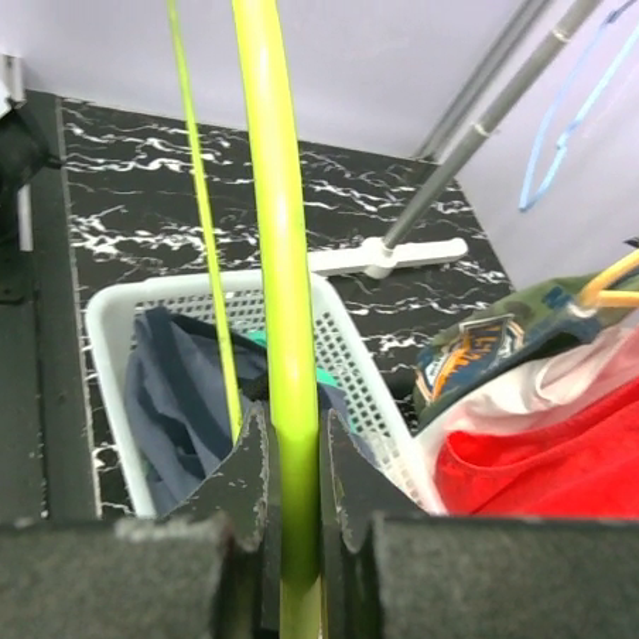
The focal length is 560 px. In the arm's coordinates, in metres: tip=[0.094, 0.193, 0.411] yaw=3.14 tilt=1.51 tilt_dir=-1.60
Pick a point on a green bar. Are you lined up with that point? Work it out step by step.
Green bar: pixel (269, 102)
Spot straight below the gripper: (115, 636)
Error right in the image ≈ -0.034 m (measured parallel to the ground, though from here the point appears right of the landing spot)
Error up in the image ≈ 0.031 m
Image right, in the arm's axes = (cos(yaw), sin(yaw)) = (cos(3.14), sin(3.14)) = (-1.000, 0.002)
Image up, in the arm's axes = (-sin(yaw), cos(yaw)) = (-0.002, -1.000)
Move = error right × image right + error up × image up = -0.034 × (-1.000, 0.002) + 0.031 × (-0.002, -1.000) = (0.034, -0.031) m
New position = tip + move = (0.094, 0.193) + (0.034, -0.031) = (0.128, 0.162) m
Distance to move = √(0.034² + (-0.031)²) = 0.046 m
Lined up (within 0.02 m)? 0.046 ≥ 0.02, so no
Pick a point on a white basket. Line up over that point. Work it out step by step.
White basket: pixel (341, 352)
Spot straight below the gripper: (115, 636)
Error right in the image ≈ 0.172 m
Error up in the image ≈ 0.271 m
Image right, in the arm's axes = (cos(yaw), sin(yaw)) = (cos(3.14), sin(3.14)) = (-1.000, 0.002)
Image up, in the arm's axes = (-sin(yaw), cos(yaw)) = (-0.002, -1.000)
Move = error right × image right + error up × image up = 0.172 × (-1.000, 0.002) + 0.271 × (-0.002, -1.000) = (-0.173, -0.271) m
New position = tip + move = (0.094, 0.193) + (-0.173, -0.271) = (-0.079, -0.078) m
Distance to move = √((-0.173)² + (-0.271)²) = 0.322 m
Lined up already (within 0.02 m)? 0.322 ≥ 0.02, so no
